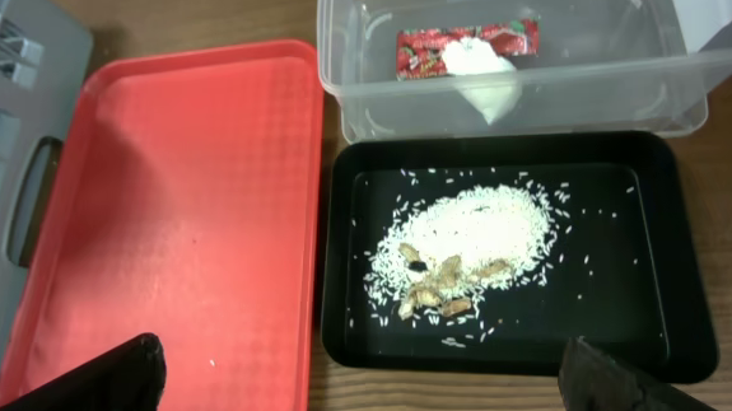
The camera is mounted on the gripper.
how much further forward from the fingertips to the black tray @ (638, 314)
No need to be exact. 18 cm
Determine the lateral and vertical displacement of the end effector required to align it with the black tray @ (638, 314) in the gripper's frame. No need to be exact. Right by 21 cm and down by 14 cm
